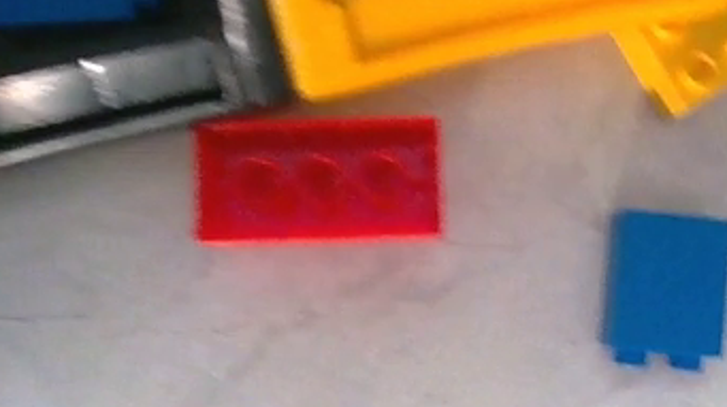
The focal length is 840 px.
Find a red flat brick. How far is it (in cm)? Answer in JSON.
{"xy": [318, 180], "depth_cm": 21.9}
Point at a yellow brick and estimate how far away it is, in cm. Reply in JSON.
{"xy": [719, 50], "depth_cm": 22.9}
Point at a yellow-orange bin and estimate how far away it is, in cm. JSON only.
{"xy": [502, 3], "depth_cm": 20.6}
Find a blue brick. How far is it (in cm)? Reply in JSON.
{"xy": [668, 288], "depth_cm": 22.9}
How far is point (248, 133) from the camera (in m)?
0.217
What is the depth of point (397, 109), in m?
0.243
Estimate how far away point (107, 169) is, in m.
0.236
